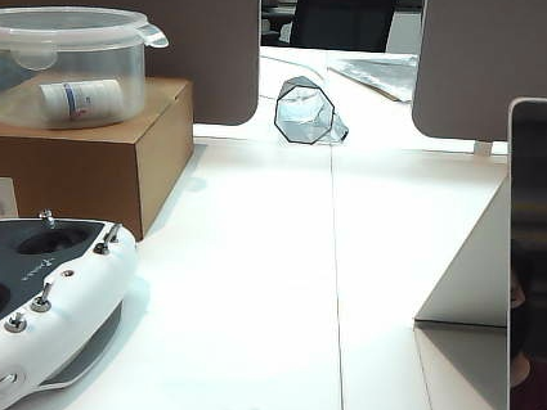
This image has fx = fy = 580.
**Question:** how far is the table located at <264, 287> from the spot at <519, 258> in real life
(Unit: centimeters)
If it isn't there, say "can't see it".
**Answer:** 21.0

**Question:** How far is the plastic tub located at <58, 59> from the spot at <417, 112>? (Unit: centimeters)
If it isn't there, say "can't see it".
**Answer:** 43.3

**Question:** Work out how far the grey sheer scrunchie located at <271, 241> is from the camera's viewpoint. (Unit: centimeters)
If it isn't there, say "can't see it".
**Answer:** can't see it

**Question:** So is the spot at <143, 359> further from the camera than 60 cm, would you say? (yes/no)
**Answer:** no

